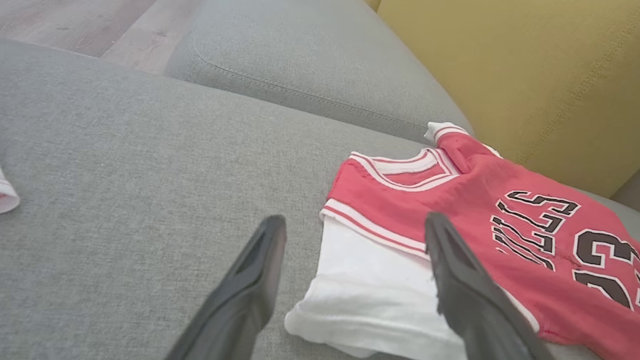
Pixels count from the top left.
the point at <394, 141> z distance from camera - 16.3 inches
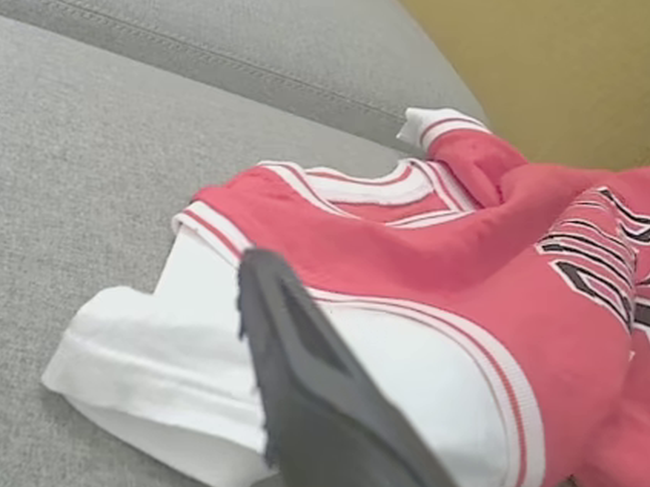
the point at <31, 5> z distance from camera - 19.6 inches
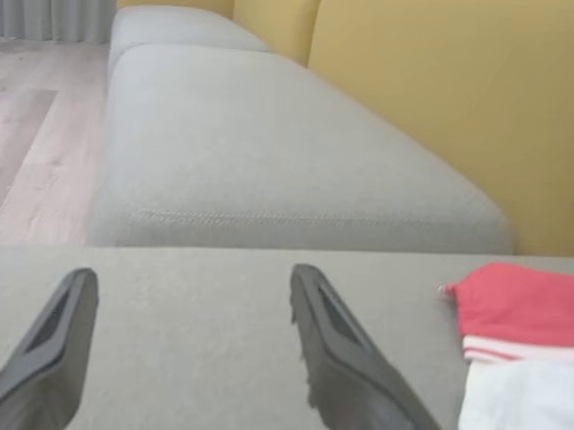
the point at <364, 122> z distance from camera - 36.8 inches
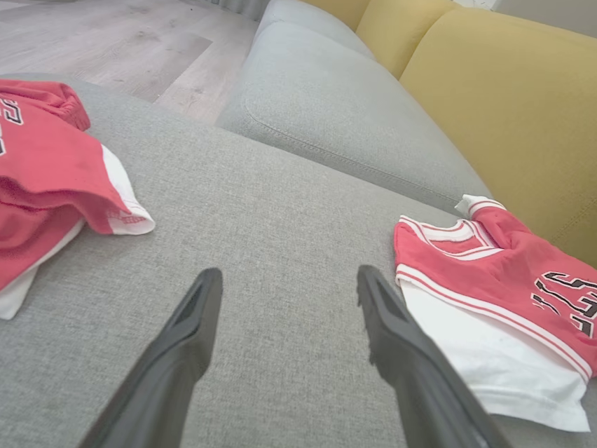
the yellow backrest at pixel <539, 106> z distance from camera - 28.9 inches
